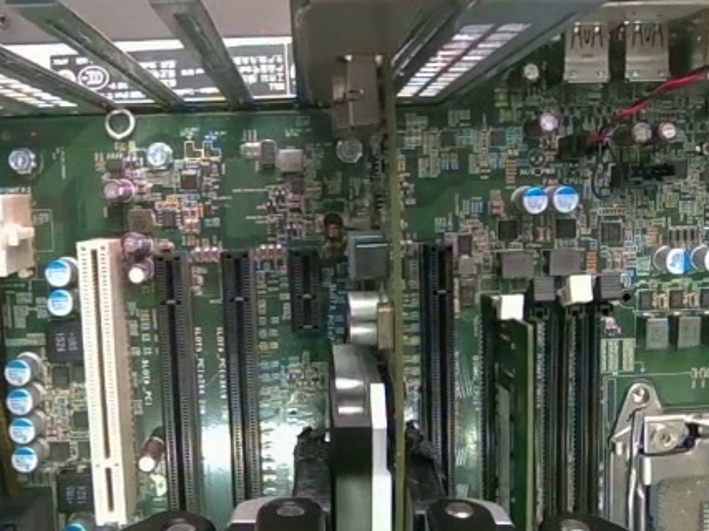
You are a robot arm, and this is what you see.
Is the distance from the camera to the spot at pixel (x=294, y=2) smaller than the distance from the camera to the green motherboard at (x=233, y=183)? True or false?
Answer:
True
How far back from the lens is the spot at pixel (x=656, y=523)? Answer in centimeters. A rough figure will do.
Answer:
22 centimeters.
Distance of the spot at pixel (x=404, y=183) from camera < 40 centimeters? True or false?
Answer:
True
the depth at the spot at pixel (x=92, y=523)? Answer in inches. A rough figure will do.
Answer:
Somewhere near 8 inches.
